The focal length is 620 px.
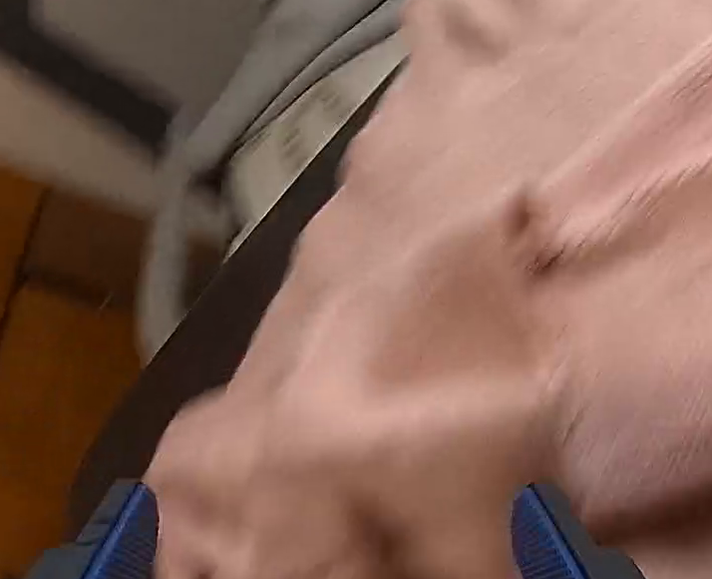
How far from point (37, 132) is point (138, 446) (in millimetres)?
1147

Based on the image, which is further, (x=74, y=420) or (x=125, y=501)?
(x=74, y=420)

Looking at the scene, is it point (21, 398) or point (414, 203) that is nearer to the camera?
point (414, 203)

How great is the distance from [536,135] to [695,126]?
0.205 ft

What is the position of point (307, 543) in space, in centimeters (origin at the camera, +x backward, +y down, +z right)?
(-22.2, 9.7, -1.8)

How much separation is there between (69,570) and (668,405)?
0.13 meters

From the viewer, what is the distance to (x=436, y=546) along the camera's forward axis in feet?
0.58

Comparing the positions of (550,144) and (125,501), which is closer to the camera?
(125,501)

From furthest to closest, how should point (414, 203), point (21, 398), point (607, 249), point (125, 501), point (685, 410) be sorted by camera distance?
point (21, 398) > point (414, 203) > point (607, 249) > point (685, 410) > point (125, 501)

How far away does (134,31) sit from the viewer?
987 millimetres

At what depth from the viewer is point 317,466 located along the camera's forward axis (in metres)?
0.21

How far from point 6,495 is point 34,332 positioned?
0.34m

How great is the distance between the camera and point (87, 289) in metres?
1.25

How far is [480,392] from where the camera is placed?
17.4 centimetres

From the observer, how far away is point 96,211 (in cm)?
136.2

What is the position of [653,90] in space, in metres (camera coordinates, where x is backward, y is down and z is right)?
(-0.156, -0.058, 0.085)

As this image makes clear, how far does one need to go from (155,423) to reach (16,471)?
2.182ft

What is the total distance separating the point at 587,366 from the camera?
15.1 cm

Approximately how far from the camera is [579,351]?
0.15 metres

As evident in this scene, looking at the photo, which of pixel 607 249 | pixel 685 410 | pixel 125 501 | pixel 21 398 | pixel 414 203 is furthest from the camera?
pixel 21 398

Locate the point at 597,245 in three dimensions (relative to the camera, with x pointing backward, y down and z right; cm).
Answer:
(-15.9, -1.3, 6.6)

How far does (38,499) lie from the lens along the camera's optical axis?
976 mm
